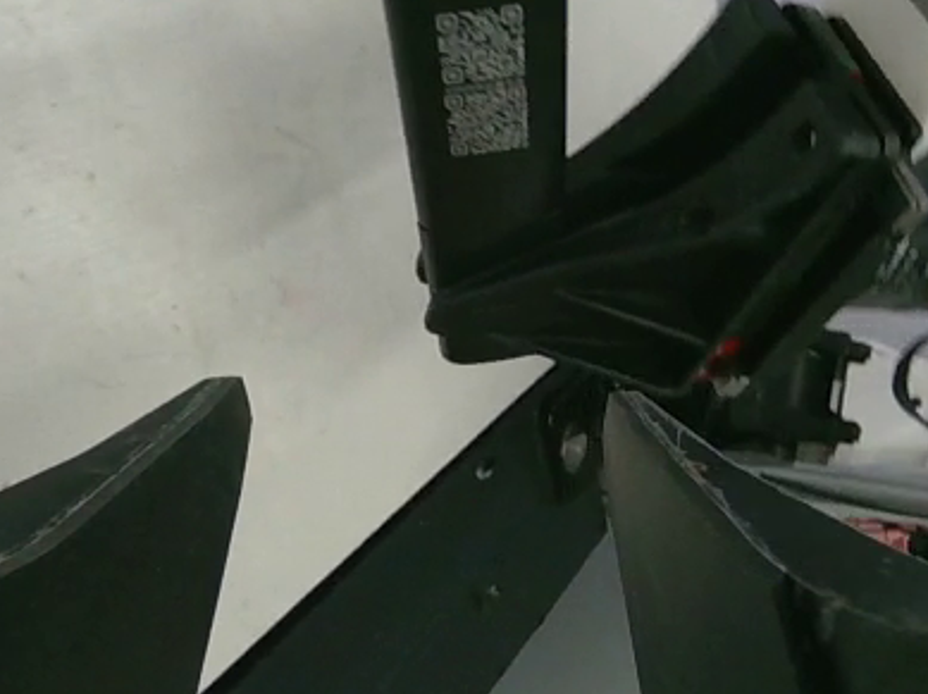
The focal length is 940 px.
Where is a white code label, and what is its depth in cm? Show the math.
Position in the image: (483, 44)
Endpoints: (444, 86), (522, 77)
Apparent span = √((522 − 444)² + (86 − 77)²) = 79 px
True span ≈ 1.7 cm
Distance from the camera = focal length × true span / apparent span = 940 × 1.7 / 79 = 20.2 cm
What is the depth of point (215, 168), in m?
0.34
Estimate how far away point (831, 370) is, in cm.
51.8
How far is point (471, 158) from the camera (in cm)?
22.1
